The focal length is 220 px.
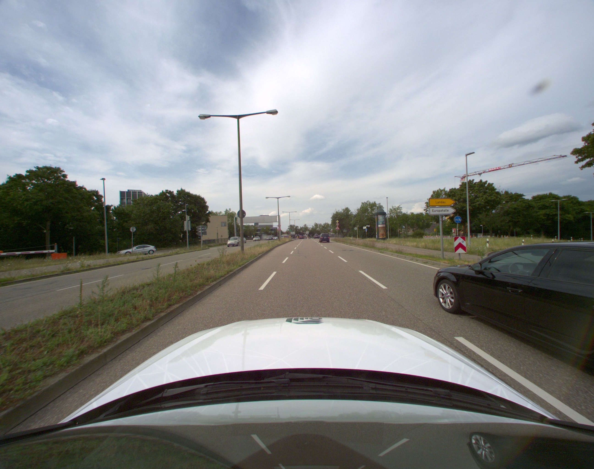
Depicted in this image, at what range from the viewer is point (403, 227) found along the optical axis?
55.1 m

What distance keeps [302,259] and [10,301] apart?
11.2 meters

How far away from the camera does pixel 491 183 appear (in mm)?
51354

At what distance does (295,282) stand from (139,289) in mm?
4230

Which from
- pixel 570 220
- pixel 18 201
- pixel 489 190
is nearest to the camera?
pixel 18 201

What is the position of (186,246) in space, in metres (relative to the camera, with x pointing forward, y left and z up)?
(45.16, 23.29, -2.74)

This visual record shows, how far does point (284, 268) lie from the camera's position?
10186 mm

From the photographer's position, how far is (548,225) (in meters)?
74.9

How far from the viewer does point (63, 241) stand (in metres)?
32.7

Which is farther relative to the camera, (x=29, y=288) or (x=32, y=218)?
(x=32, y=218)

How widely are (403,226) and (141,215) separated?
55464 millimetres

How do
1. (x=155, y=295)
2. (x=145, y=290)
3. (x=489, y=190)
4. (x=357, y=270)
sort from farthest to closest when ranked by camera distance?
(x=489, y=190) → (x=357, y=270) → (x=145, y=290) → (x=155, y=295)

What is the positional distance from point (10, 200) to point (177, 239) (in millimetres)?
21253

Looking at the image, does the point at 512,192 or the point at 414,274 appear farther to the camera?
the point at 512,192

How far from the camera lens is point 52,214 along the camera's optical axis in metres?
28.2

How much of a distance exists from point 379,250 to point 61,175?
39263 millimetres

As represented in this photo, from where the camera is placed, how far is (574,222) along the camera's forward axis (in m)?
77.6

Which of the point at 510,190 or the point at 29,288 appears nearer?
the point at 29,288

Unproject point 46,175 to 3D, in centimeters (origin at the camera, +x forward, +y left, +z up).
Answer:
(2730, 3131, 700)

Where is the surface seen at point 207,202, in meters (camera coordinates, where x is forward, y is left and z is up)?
(52.42, 22.22, 7.24)

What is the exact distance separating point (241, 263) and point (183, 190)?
1844 inches

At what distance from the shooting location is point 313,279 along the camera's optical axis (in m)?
7.36

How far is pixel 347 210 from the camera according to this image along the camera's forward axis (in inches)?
2928
